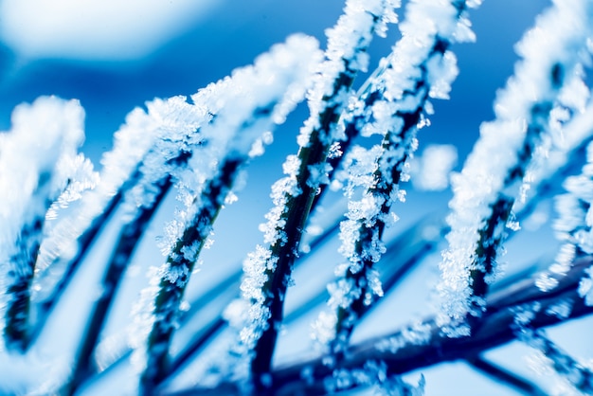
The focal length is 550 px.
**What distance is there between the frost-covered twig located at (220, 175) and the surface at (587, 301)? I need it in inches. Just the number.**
1.1

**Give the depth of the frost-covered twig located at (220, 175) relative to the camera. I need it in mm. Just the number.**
42

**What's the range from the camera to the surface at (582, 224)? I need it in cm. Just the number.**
4.0

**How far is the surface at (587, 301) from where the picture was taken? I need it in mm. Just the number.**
37

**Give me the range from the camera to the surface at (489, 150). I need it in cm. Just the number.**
4.1

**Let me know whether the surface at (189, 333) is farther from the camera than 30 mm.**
yep

